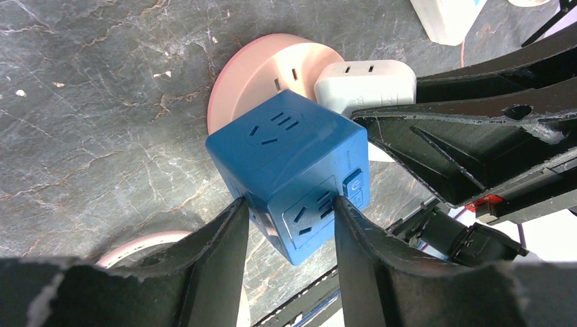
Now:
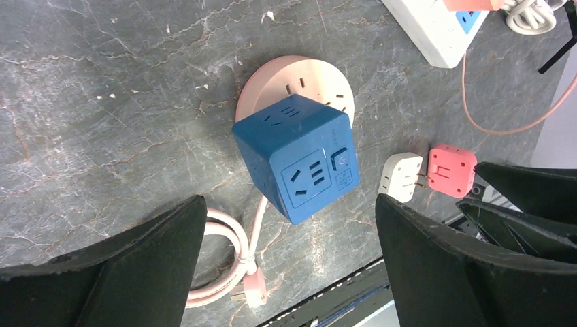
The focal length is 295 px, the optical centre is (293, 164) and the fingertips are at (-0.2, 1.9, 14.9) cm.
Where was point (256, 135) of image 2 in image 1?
[243, 161]
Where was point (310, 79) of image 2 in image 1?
[304, 69]
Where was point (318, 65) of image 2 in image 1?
[314, 50]
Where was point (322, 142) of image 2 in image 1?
[334, 168]
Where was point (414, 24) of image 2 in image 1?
out of view
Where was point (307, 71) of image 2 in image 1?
[301, 59]
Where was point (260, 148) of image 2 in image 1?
[253, 185]
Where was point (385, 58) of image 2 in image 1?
[386, 33]
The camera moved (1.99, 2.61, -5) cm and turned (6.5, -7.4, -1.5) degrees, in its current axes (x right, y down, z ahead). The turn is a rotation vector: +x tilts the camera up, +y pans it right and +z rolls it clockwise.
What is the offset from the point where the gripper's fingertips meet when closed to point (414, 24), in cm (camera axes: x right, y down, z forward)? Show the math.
Match in image 1: out of view, so can't triangulate
Estimated depth ≈ 26.9 cm
Right of the camera ≈ 11.2 cm
Down from the camera ≈ -12.8 cm
From the fingertips = (right, down, depth) - fingertips = (11.2, -12.8, 26.9) - (-0.2, 1.9, 14.9) = (11.4, -14.7, 12.0) cm
Between the fingers? no
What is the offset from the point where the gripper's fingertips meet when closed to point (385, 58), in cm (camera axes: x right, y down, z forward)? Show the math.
Match in image 1: (386, 33)
Lens distortion: small
With the camera's turn undone = (386, 33) rotated by (-6.5, 7.4, 1.5) degrees = (428, 69)
Parallax in x = 428 - 385 = 43 px
Pixels from centre = 428 - 293 = 135 px
Depth = (focal length × move right - pixels from centre × move ahead) / parallax = (295 × 1.99 - 135 × (-5)) / 43 = (587.05 - (-675)) / 43 = 1262.05 / 43 = 29.3 cm
Right of the camera = (x - centre x) × depth / focal length = (385 - 293) × 29.3 / 295 = 9.1 cm
Down from the camera = (y - centre y) × depth / focal length = (58 - 164) × 29.3 / 295 = -10.5 cm
From the fingertips = (right, down, depth) - fingertips = (9.1, -10.5, 29.3) - (-0.2, 1.9, 14.9) = (9.3, -12.4, 14.4) cm
Between the fingers? no
